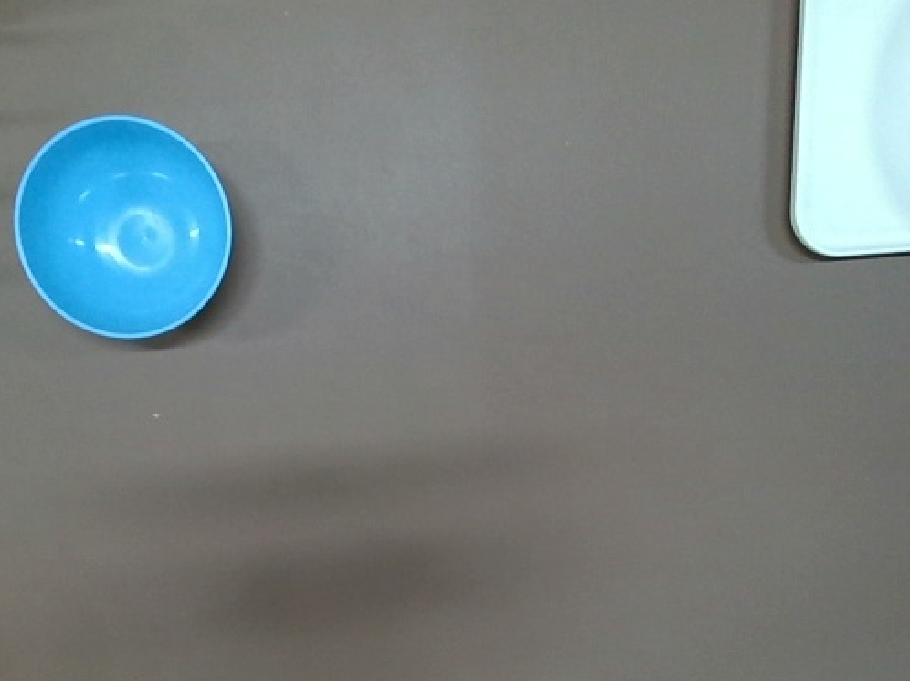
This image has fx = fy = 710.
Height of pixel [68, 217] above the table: 27 mm
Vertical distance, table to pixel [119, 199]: 17 mm
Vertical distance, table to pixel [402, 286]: 0 mm
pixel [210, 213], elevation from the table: 28 mm
